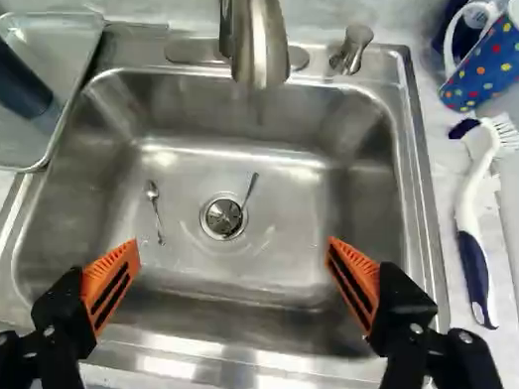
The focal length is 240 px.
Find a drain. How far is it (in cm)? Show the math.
Location: (222, 219)
Opposite edges: (206, 202), (238, 234)
Size in pixels = √((238 - 206)² + (234 - 202)²) = 45 px
Physical size ≈ 10.2 cm
Depth = focal length × physical size / size in pixels = 240 × 10.2 / 45 = 54.4 cm
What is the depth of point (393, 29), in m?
0.418
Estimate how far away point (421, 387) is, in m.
0.082
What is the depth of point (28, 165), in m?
0.379
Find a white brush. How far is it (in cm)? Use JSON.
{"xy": [491, 138], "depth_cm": 31.4}
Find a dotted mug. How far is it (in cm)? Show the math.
Location: (471, 83)
Opposite edges: (488, 2), (488, 98)
Size in pixels = 98 - 2 = 96 px
Physical size ≈ 12.2 cm
Depth = focal length × physical size / size in pixels = 240 × 12.2 / 96 = 30.5 cm
